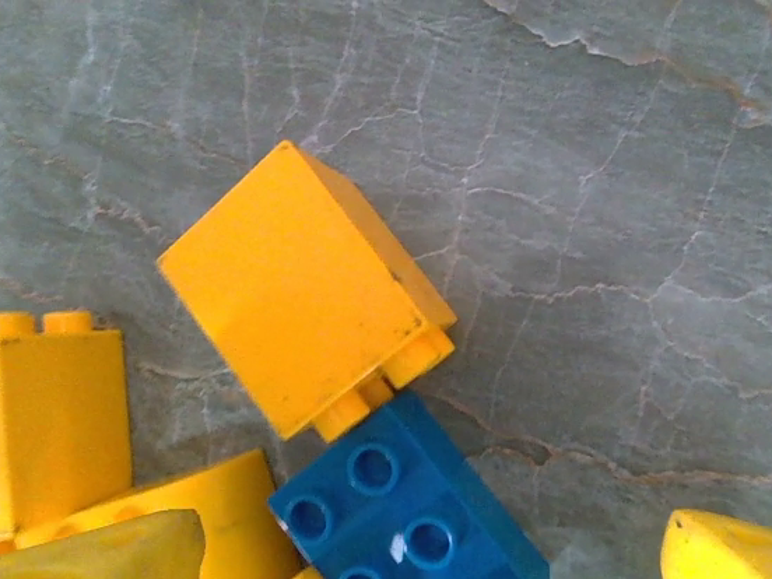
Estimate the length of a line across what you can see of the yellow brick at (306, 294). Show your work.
Actual size ≈ 4.4 cm
Opposite edges: (228, 193), (386, 399)
Apparent size = √((386 − 228)² + (399 − 193)²) = 260 px
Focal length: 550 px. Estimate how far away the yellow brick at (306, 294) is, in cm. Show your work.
Distance = focal length × actual size / apparent size = 550 × 4.4 / 260 = 9.3 cm
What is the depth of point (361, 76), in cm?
11.7
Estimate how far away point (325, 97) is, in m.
0.12
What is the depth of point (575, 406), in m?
0.11
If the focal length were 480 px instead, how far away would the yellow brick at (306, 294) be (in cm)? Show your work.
Distance = focal length × actual size / apparent size = 480 × 4.4 / 260 = 8.1 cm
